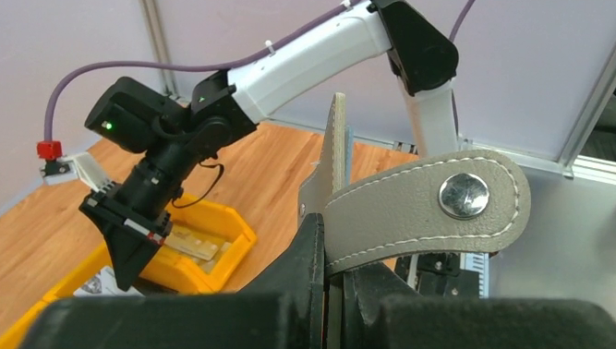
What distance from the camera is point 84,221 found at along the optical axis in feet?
2.458

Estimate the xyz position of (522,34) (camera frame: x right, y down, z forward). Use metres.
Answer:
(0.422, -0.275, 0.749)

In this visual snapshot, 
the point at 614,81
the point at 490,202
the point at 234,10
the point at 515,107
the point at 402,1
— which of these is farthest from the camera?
the point at 234,10

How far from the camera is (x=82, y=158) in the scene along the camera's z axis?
476 millimetres

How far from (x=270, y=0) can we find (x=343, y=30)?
21.73 inches

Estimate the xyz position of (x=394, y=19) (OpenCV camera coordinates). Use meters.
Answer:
(0.087, -0.153, 0.389)

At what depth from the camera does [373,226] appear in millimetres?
90

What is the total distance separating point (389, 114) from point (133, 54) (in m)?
0.639

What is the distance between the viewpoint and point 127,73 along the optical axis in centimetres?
99.7

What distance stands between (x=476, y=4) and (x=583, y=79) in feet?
0.886

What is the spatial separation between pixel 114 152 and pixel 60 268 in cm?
30.4

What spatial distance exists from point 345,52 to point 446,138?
0.195m

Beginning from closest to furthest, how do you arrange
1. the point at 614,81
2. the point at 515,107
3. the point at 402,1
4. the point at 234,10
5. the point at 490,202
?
the point at 490,202 → the point at 402,1 → the point at 614,81 → the point at 515,107 → the point at 234,10

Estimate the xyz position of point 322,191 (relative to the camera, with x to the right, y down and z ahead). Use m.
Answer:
(0.005, 0.006, 0.129)

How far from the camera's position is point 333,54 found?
1.387 ft

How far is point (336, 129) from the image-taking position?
5.01 inches

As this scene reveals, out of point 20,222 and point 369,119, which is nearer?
point 20,222

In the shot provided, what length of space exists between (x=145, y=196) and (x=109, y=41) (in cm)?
60.2

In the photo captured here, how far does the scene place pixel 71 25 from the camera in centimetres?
82.2

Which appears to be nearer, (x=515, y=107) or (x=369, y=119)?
(x=515, y=107)

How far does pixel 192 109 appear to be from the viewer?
45.7cm

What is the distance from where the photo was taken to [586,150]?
2.234 metres

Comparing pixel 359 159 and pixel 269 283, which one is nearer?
pixel 269 283
